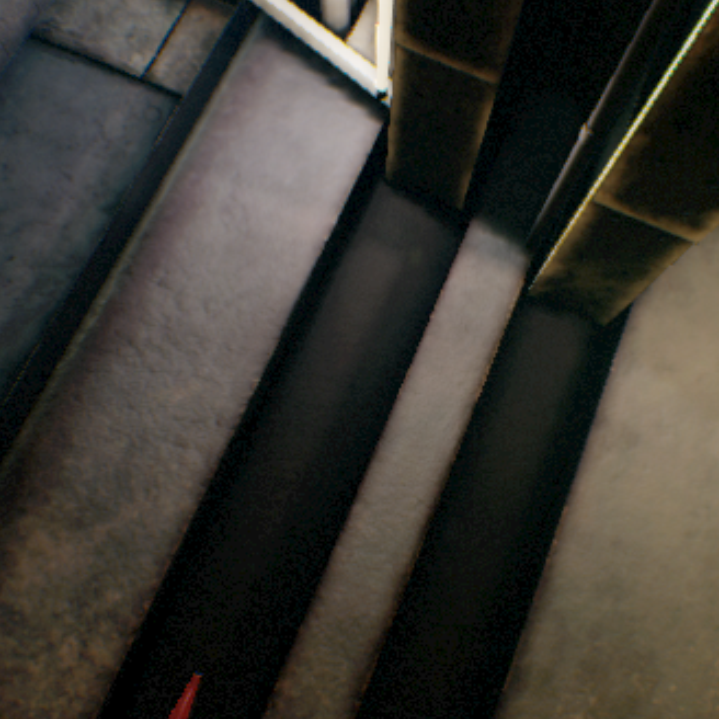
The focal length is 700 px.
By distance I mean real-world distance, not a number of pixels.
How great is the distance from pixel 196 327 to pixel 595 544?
312 cm

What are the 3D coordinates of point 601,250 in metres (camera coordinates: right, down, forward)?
(1.58, -0.70, 4.41)

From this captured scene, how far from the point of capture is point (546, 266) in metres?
4.90

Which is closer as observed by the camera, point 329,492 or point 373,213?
point 329,492

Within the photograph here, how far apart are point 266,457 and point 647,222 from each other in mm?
3013

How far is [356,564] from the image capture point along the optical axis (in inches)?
180

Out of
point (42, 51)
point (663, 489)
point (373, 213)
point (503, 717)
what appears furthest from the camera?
point (42, 51)

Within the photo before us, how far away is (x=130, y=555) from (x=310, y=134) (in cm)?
324

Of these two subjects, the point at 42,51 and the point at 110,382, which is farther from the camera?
the point at 42,51

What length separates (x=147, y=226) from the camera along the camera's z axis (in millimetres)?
5280

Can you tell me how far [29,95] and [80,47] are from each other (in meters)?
0.62

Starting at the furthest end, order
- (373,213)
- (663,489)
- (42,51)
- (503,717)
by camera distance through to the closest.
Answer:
(42,51), (373,213), (663,489), (503,717)

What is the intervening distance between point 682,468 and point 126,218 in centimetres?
463

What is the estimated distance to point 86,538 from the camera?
4.63 metres

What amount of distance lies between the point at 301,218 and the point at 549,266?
6.02 ft

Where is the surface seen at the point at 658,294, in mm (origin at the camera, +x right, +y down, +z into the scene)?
(2271, -487, 5091)

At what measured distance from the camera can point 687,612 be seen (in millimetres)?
4477

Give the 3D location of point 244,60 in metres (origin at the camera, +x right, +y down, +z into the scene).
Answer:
(-0.86, -2.33, 5.66)

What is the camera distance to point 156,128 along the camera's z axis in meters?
6.41

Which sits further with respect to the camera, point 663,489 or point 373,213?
point 373,213

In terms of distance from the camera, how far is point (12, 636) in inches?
176

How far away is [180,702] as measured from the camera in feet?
13.9

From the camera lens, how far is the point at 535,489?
16.6 ft
